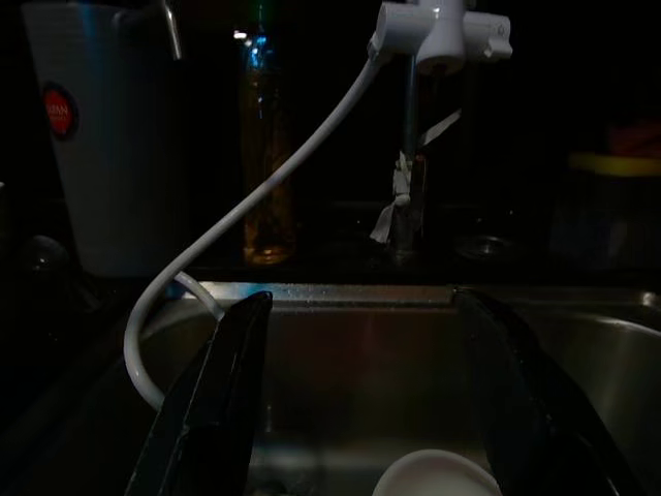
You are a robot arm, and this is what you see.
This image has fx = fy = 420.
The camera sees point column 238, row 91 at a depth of 0.451 metres.
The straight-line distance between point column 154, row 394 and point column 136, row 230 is 0.181 metres.
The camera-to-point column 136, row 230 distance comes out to 0.398 metres.
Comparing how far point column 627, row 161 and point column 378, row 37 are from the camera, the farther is point column 627, row 161.
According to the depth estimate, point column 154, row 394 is 0.272 metres from the camera.
